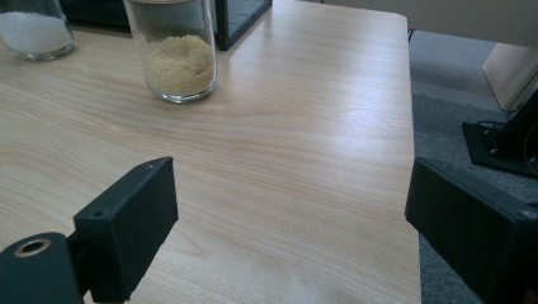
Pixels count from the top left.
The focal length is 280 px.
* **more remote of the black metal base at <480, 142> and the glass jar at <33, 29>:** black metal base
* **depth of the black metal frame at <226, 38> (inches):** 12
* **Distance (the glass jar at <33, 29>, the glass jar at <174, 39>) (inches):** 7
